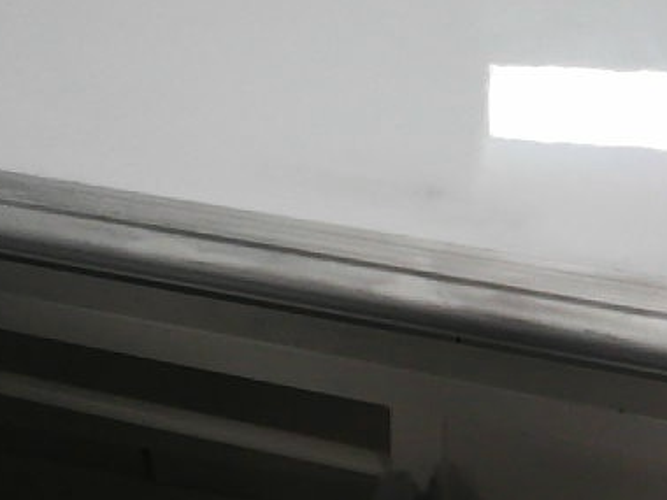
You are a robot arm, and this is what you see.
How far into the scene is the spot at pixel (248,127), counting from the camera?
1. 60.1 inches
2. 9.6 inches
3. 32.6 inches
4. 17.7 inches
2. 9.6 inches
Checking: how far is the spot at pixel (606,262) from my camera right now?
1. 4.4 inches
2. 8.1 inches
2. 8.1 inches
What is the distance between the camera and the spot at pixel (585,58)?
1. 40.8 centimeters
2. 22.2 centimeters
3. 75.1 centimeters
2. 22.2 centimeters
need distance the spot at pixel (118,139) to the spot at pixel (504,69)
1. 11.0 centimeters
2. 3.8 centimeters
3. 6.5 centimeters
1. 11.0 centimeters
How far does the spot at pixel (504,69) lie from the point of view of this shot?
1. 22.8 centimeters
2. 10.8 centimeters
1. 22.8 centimeters
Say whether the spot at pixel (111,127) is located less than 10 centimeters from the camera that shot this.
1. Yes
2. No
2. No
